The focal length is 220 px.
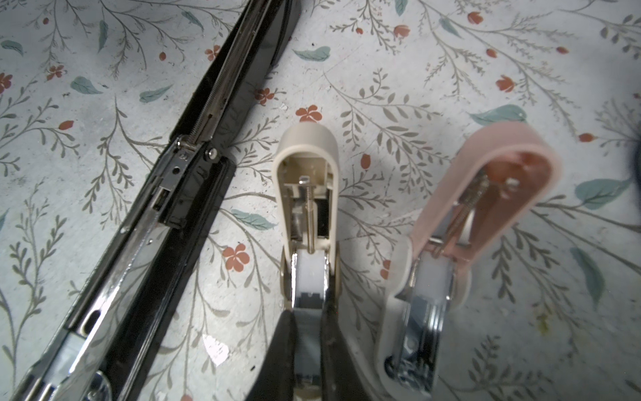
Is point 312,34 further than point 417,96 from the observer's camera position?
Yes

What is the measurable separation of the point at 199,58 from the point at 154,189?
11.3 centimetres

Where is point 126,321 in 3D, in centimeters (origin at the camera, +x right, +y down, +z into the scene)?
(-8.8, 5.7, 10.9)

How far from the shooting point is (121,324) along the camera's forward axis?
0.106 meters

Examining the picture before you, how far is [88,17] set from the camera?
19.8 centimetres

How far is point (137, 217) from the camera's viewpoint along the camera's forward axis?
110 millimetres

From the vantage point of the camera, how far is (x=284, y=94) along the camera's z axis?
0.158 metres

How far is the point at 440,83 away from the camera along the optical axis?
0.494 ft

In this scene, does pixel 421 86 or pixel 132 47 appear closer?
pixel 421 86

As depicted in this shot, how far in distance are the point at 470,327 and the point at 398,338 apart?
0.041m

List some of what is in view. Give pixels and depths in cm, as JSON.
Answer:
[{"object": "cream stapler", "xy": [304, 156], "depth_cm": 7.3}, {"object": "pink stapler", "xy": [503, 173], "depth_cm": 6.7}, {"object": "grey staple strip", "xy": [306, 326], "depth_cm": 8.9}]

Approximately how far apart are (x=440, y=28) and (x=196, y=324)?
242 millimetres

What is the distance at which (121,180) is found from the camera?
0.492 feet

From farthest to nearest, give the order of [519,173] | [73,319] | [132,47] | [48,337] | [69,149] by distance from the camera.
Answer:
[132,47] > [69,149] > [48,337] > [73,319] > [519,173]

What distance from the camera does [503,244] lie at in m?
0.120

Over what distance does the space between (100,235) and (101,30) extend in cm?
17.1

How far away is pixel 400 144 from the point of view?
0.141 m

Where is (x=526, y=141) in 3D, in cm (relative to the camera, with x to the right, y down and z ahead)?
(6.0, -1.4, 6.2)
